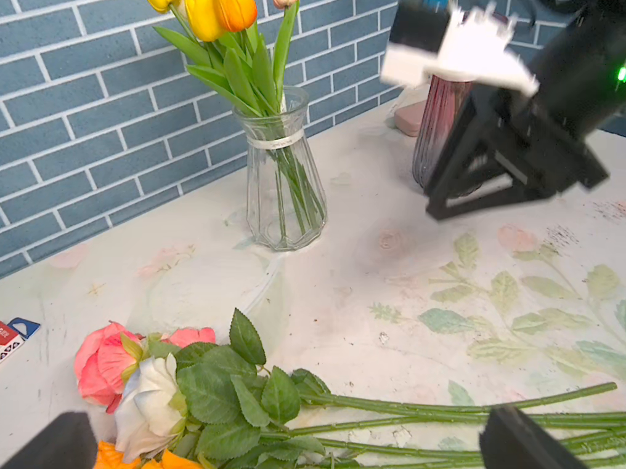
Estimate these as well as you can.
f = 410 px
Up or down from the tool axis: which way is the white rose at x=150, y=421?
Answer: down
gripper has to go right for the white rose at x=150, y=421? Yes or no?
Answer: no
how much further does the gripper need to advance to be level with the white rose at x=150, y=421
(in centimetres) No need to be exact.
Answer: 14 cm
